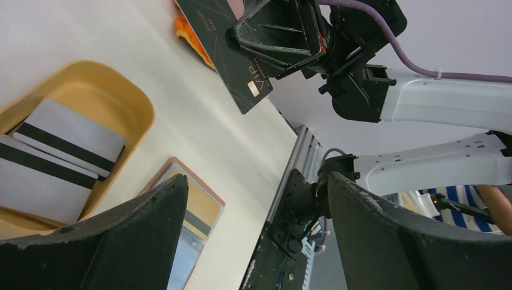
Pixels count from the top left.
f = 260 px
The black card: nearer than 70mm to the end effector's fingertips?
a. No
b. Yes
a
